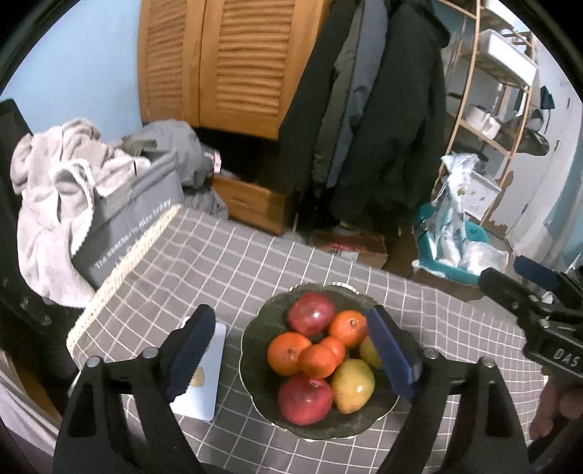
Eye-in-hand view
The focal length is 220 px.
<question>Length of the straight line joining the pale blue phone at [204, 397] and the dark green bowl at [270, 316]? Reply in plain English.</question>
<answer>16.7 cm or so.</answer>
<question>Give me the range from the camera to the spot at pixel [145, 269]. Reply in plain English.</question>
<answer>I'd say 35.5 cm.</answer>
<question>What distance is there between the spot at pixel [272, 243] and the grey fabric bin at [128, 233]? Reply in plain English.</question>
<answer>About 30.2 cm, straight-line.</answer>
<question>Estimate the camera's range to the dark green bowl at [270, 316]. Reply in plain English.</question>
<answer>34.4 cm from the camera.</answer>
